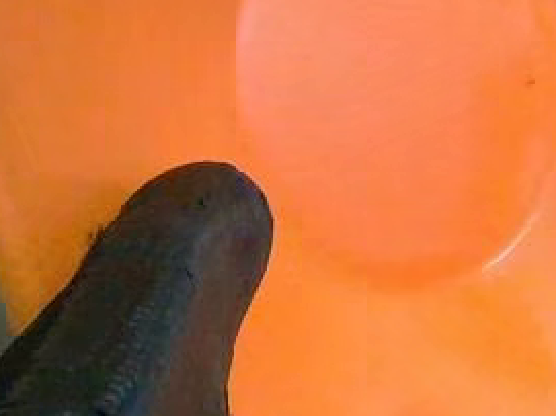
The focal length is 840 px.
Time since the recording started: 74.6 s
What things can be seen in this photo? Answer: A dark gripper finger, a pinkish round object and an orange surface are in view.
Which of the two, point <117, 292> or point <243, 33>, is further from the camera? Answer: point <243, 33>
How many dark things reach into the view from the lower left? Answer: There is one.
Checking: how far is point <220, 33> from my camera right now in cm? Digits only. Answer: 14.3
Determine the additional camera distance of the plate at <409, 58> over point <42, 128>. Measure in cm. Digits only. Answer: 7.5
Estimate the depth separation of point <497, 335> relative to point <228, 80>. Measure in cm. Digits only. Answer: 2.7
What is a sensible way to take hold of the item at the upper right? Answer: Grip it gently by its curved edge.
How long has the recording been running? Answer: 74.6 s
